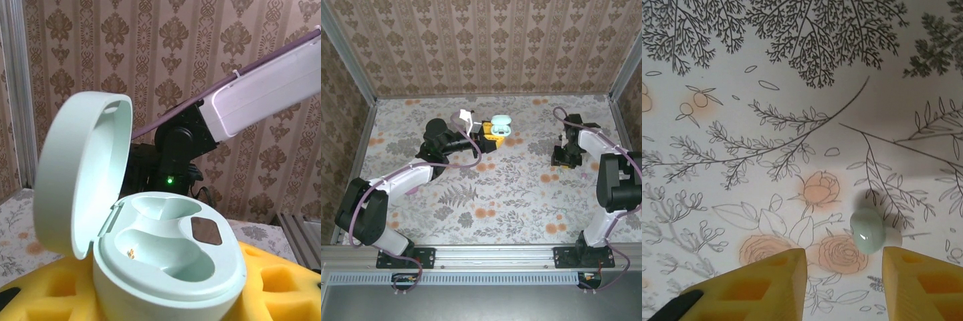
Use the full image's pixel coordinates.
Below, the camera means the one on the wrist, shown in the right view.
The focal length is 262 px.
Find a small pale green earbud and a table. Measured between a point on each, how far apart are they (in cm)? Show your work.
Small pale green earbud: pixel (867, 230), depth ≈ 11.4 cm
Table: pixel (726, 80), depth ≈ 11.1 cm
Difference in the image plane ≈ 8.9 cm
Depth difference = 11.4 - 11.1 = 0.3 cm
Distance = √(difference in the image plane² + depth difference²) = √(8.9² + 0.3²) = 8.9 cm
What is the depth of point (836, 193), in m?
0.124
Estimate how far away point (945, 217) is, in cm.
12.1
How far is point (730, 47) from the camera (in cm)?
10.5
